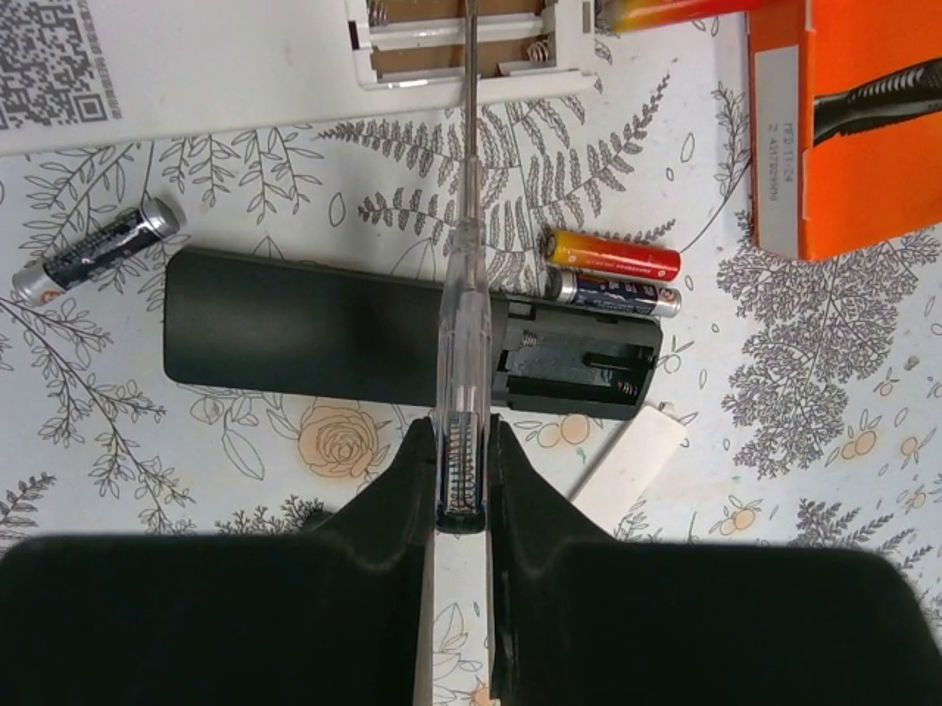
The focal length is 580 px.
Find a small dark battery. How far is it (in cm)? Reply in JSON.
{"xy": [142, 227], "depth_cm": 14.7}
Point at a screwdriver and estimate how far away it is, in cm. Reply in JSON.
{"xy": [462, 405], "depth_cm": 12.6}
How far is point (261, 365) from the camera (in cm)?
16.3
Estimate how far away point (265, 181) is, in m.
0.157
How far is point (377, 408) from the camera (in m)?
0.189
